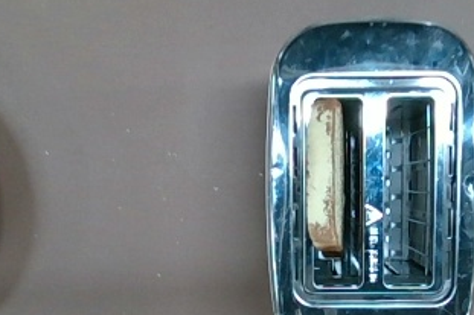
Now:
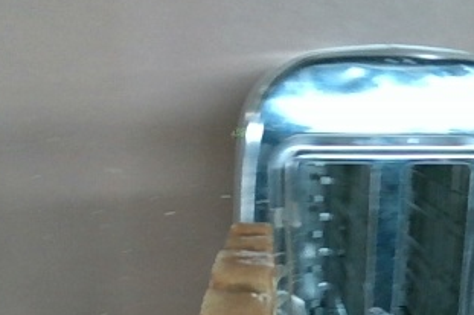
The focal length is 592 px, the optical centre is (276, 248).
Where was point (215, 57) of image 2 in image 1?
[253, 65]
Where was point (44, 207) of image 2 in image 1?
[118, 184]
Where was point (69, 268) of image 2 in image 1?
[134, 234]
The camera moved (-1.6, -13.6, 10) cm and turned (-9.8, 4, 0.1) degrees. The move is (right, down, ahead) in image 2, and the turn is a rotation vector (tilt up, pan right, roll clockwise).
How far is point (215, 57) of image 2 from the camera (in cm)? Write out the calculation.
Match in image 1: (253, 65)
Lens distortion: small
Without the rotation = (253, 65) rotated by (9.8, -4, -0.1) degrees = (208, -55)
Shift in y = -55 - 57 = -112 px
Pixels from centre = -55 - 248 = -303 px
Depth = (focal length * move down - pixels from centre * move ahead) / shift = (592 * (-13.6) - (-303) * 10) / (-112) = (-8051.2 - (-3030)) / (-112) = -5021.2 / (-112) = 44.8 cm
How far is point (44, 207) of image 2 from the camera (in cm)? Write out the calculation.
Match in image 1: (118, 184)
Lens distortion: small
Without the rotation = (118, 184) rotated by (9.8, -4, -0.1) degrees = (66, 76)
Shift in y = 76 - 207 = -131 px
Pixels from centre = 76 - 248 = -172 px
Depth = (focal length * move down - pixels from centre * move ahead) / shift = (592 * (-13.6) - (-172) * 10) / (-131) = (-8051.2 - (-1720)) / (-131) = -6331.2 / (-131) = 48.3 cm
